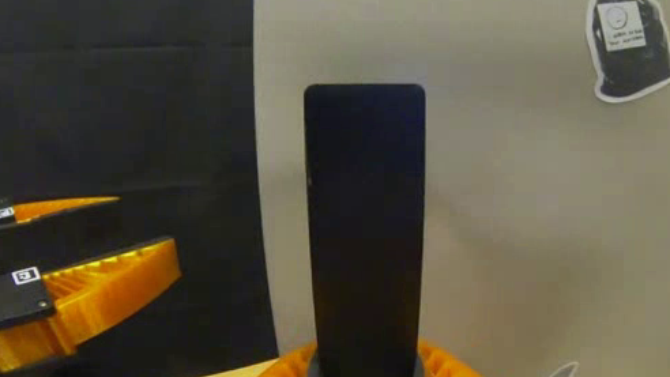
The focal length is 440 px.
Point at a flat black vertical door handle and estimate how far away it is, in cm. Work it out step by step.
Location: (367, 251)
Edge pixels: (311, 264), (422, 264)
Apparent span = 422 - 311 = 111 px
Actual span ~ 2.9 cm
Distance from the camera = focal length * actual span / apparent span = 440 * 2.9 / 111 = 11.5 cm
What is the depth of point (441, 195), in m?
0.143
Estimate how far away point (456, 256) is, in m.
0.144
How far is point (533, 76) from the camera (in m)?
0.129
